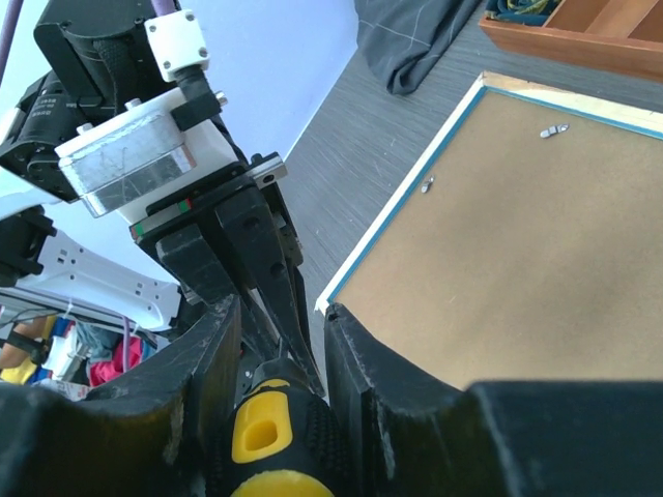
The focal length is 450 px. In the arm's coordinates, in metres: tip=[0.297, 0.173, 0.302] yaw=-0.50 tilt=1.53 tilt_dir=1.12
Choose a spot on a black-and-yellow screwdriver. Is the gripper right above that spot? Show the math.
Black-and-yellow screwdriver: at (280, 452)
Where the gripper would land: (594, 442)
Error right in the image ≈ 0.033 m (measured parallel to the ground, though from here the point appears left of the landing spot)
Error up in the image ≈ -0.055 m
Image right, in the arm's axes = (cos(yaw), sin(yaw)) = (cos(-0.50), sin(-0.50)) = (0.878, -0.479)
Image up, in the arm's axes = (-sin(yaw), cos(yaw)) = (0.479, 0.878)
Move = error right · image right + error up · image up = 0.033 · (0.878, -0.479) + (-0.055) · (0.479, 0.878) = (0.003, -0.064) m
Goal = tip + move = (0.297, 0.173) + (0.003, -0.064) = (0.300, 0.109) m
Length of the move = √(0.003² + (-0.064)²) = 0.064 m
Lined up (within 0.02 m)? 0.064 ≥ 0.02, so no
